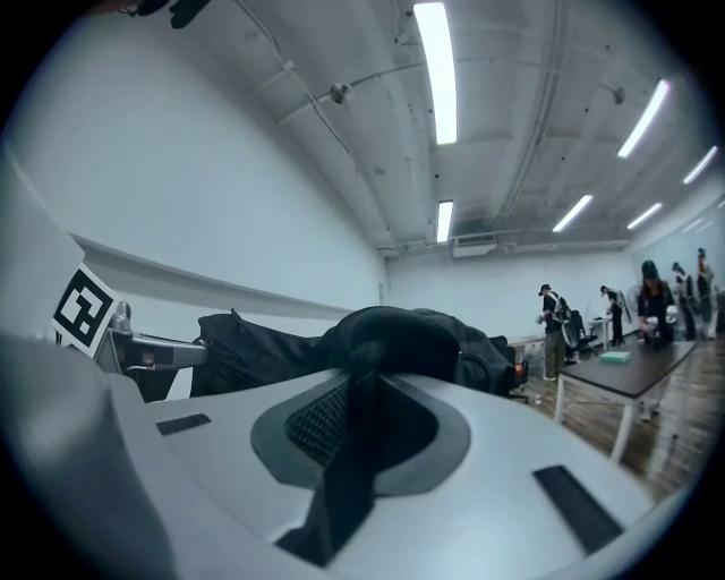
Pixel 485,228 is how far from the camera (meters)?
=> 3.35 metres
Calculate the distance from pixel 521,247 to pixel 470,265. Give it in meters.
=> 1.26 metres
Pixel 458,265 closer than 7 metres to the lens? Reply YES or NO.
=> YES
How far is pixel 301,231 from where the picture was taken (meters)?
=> 1.54 metres
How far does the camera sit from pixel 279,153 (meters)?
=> 1.25 metres
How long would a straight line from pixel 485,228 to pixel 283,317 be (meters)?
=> 4.33 metres
